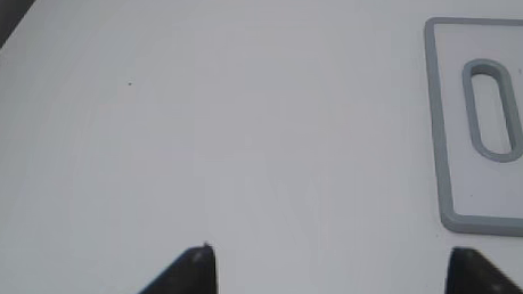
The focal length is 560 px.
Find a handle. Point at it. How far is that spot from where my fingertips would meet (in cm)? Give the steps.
Where the fingertips would meet: at (331, 293), depth: about 12.0 cm
Handle: at (489, 67), depth: about 48.2 cm
Ahead = object depth - fingertip depth = 48.2 - 12.0 = 36.2 cm
Right of the fingertips: about 14.2 cm
Down from the fingertips: about -9.6 cm
Distance = sqrt(ahead^2 + right^2 + down^2) = sqrt(36.2^2 + 14.2^2 + (-9.6)^2) = 40.1 cm
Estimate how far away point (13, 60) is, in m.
0.501
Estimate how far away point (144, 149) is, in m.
0.436
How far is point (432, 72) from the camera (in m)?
0.480
